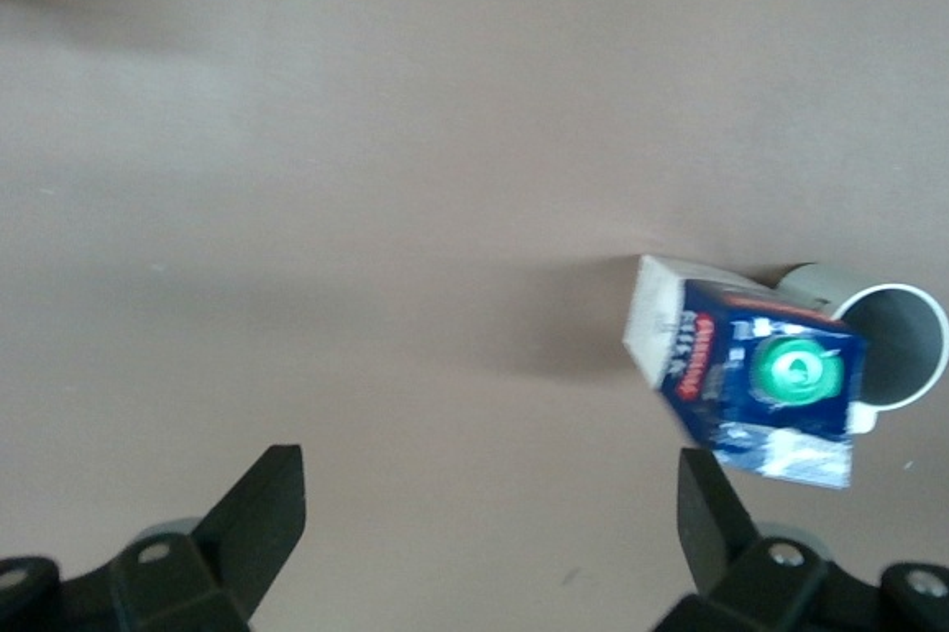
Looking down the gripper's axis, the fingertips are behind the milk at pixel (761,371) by 12.8 centimeters.
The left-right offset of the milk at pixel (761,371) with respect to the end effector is 11.6 centimeters to the right.
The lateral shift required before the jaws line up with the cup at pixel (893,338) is 26.6 centimeters to the right.
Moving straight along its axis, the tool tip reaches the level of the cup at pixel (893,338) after 28.0 centimeters.
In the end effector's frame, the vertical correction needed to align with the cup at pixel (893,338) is 2.9 centimeters down.
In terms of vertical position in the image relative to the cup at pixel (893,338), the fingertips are further down.
